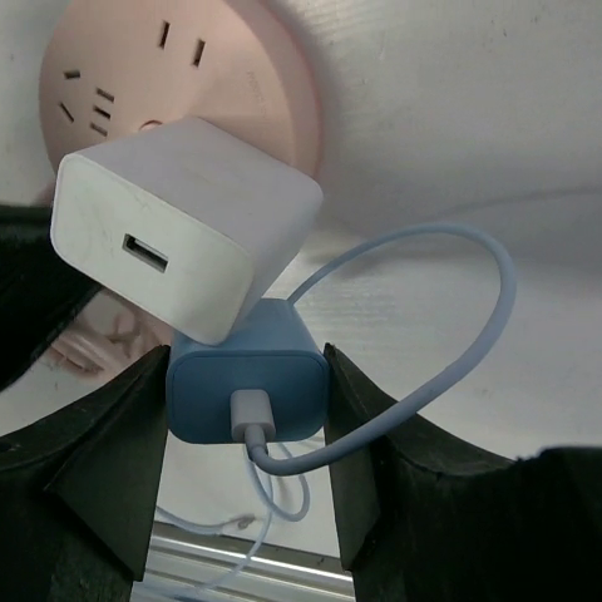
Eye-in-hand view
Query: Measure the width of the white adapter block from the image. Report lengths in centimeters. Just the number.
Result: 5.5
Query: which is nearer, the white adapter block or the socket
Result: white adapter block
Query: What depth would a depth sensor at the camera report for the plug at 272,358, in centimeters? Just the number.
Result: 12.3
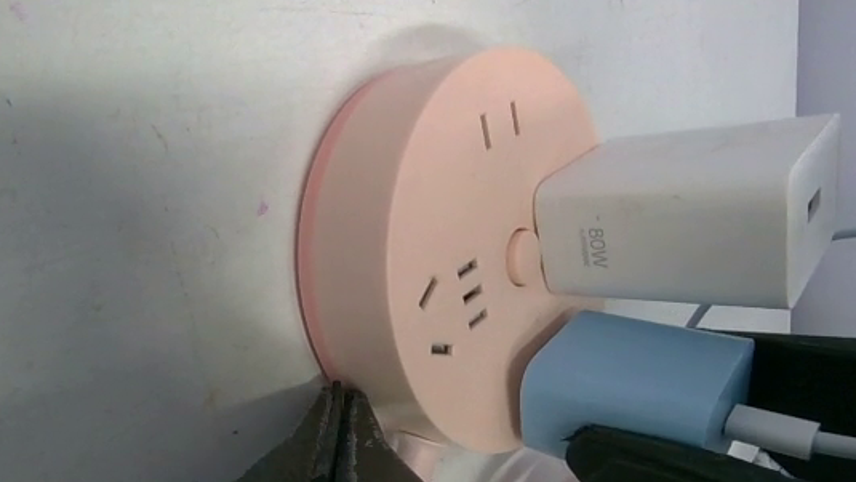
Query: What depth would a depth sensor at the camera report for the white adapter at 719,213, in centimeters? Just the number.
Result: 12.9
